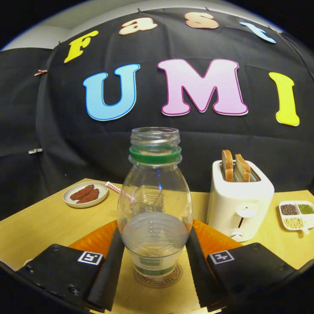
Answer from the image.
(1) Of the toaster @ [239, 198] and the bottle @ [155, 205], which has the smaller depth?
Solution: The bottle.
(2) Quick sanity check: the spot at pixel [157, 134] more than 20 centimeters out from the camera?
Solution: No.
